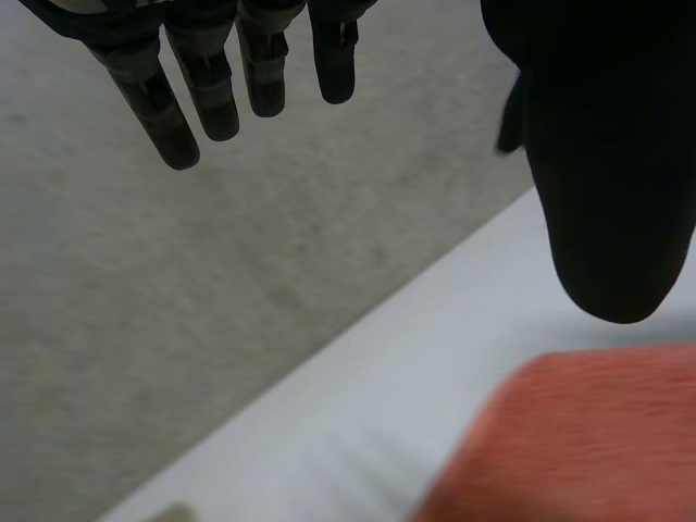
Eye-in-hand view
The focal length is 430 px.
depth of the surface at (59,388)
[cm] Tell me briefly. I'd say 53.9 cm.
How far back from the lens is the surface at (392,151) in cm? Tell me briefly. Depth: 75.4 cm.
Which is the closer of the two, the surface at (128,291) or the surface at (415,456)? Tell me briefly. The surface at (415,456) is closer.
Please report the distance between the lens and the surface at (25,385). [cm] Tell me briefly. 52.5 cm.
Tell me the distance from the camera to the surface at (332,285). [cm] Tell me briefly. Estimated at 69.7 cm.
Depth estimate for the surface at (429,336), please. [cm] Tell me briefly. Its depth is about 49.8 cm.
